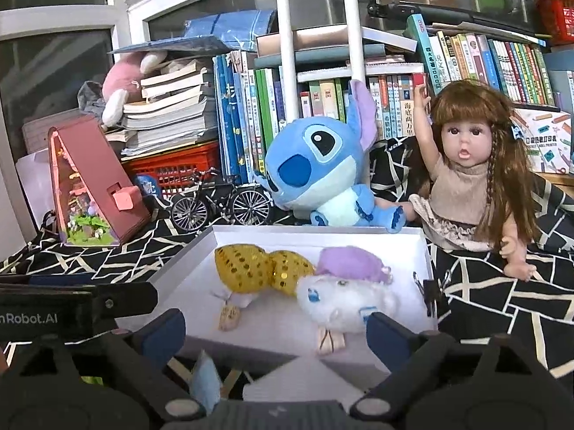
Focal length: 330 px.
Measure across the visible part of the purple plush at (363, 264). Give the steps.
Real span ≈ 6.7 cm
Edge pixels: (319, 259), (388, 267)
Apparent span = √((388 − 319)² + (267 − 259)²) = 69 px
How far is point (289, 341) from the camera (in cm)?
28.5
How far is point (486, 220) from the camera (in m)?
0.35
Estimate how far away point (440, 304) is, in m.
0.30
